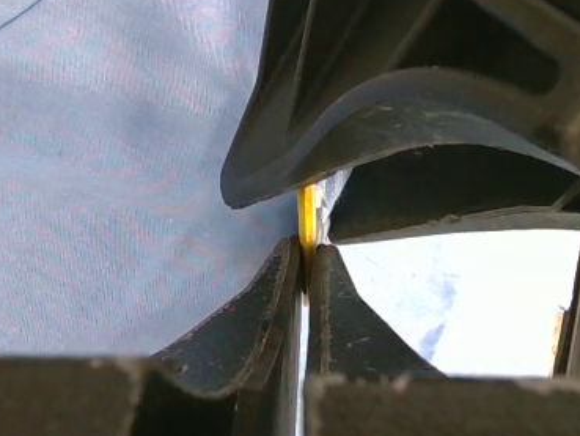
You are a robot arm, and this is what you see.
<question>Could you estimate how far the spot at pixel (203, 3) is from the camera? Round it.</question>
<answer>It's 18 centimeters away.</answer>
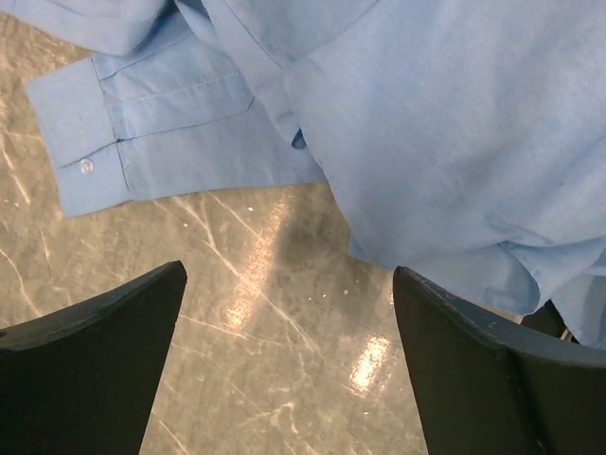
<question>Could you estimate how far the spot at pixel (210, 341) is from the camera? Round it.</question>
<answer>It's 27 centimeters away.</answer>
